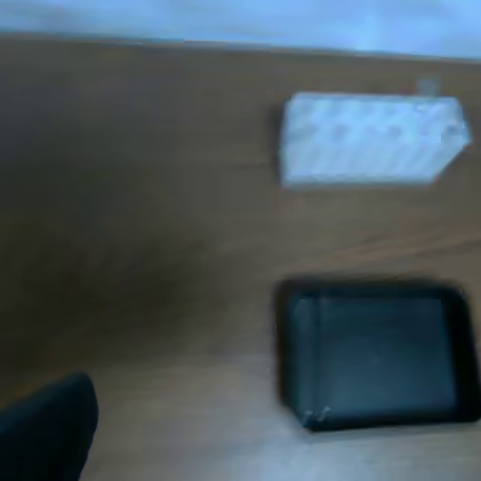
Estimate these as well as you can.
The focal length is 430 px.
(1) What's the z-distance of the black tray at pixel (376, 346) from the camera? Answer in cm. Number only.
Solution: 43.8
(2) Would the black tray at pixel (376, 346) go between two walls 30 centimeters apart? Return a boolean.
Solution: True
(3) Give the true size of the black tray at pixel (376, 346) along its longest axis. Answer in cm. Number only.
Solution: 19.8
